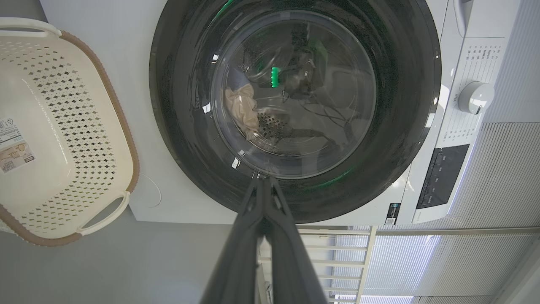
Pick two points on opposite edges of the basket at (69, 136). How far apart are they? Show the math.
Physical size: about 31.2 cm
Edges: (69, 34), (69, 242)
Size in the image = 242 - 34 = 208 px
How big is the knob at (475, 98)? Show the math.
Physical size: about 5.1 cm
Edges: (472, 113), (479, 82)
Size in the image = sqrt((479 - 472)^2 + (113 - 82)^2) = 32 px
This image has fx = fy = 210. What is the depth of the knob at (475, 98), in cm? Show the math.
Depth = focal length * physical size / size in the image = 210 * 5.1 / 32 = 33.5 cm
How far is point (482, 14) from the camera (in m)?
0.287
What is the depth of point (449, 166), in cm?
38.5
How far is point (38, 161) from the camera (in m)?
0.360
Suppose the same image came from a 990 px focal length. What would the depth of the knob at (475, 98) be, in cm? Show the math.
Depth = focal length * physical size / size in the image = 990 * 5.1 / 32 = 157.8 cm
